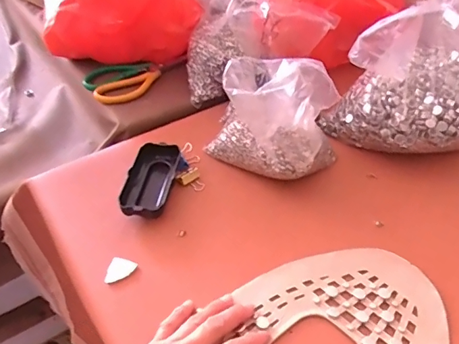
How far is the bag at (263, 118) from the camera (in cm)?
51.7
